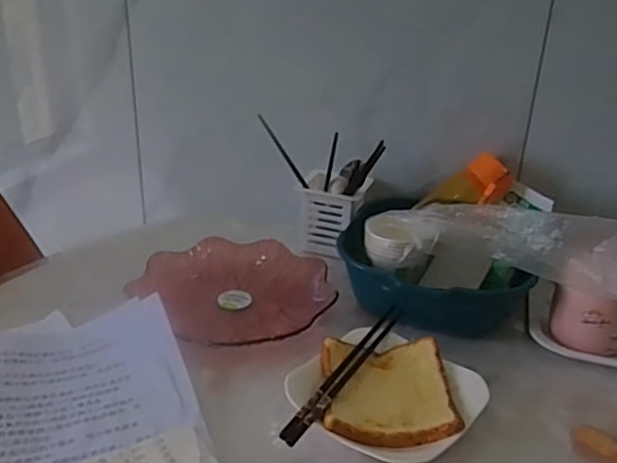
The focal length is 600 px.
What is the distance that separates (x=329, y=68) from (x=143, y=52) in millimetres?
273

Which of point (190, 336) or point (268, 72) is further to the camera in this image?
point (268, 72)

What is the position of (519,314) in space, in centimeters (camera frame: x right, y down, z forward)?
(25.4, 10.0, 72.2)

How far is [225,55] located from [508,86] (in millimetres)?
391

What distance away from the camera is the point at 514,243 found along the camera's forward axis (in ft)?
2.00

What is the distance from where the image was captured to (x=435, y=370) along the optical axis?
0.58m

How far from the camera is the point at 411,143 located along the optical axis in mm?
808

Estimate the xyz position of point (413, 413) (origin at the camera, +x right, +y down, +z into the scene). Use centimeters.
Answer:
(9.4, 16.3, 53.6)

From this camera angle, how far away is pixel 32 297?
70.1cm

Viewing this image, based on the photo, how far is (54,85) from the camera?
2.48 meters

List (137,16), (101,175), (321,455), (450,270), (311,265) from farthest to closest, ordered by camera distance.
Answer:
(101,175)
(137,16)
(311,265)
(450,270)
(321,455)

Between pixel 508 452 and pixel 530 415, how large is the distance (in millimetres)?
62

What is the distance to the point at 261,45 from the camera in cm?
84.6

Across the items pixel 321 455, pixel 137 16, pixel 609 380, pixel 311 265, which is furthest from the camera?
pixel 137 16

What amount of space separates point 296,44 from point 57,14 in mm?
1958

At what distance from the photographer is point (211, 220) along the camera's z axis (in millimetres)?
931

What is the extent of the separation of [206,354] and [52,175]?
2.18 m

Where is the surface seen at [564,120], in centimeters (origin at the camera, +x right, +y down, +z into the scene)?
(31.9, -13.9, 74.9)

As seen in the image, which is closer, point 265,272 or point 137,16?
point 265,272

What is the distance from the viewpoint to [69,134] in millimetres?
2519

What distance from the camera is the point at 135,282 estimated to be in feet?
2.29

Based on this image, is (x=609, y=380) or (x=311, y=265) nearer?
(x=609, y=380)

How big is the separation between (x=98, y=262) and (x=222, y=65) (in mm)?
329
